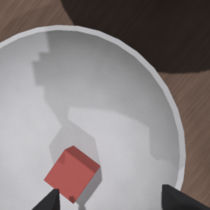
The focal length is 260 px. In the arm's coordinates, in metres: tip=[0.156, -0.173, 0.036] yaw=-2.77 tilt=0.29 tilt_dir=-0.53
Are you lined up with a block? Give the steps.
Block: pixel (71, 172)
Where the gripper would land: (117, 177)
Offset right in the picture ≈ -0.025 m
Offset up in the picture ≈ 0.009 m
Picture right, in the arm's axes = (cos(yaw), sin(yaw)) = (cos(-2.77), sin(-2.77)) = (-0.932, -0.363)
Picture up, in the arm's axes = (-sin(yaw), cos(yaw)) = (0.363, -0.932)
Move = offset right × picture right + offset up × picture up = -0.025 × (-0.932, -0.363) + 0.009 × (0.363, -0.932) = (0.027, 0.001) m
New position = tip + move = (0.156, -0.173) + (0.027, 0.001) = (0.183, -0.172) m
Length of the move = √(0.027² + 0.001²) = 0.027 m
Lined up (within 0.02 m)? 0.027 ≥ 0.02, so no
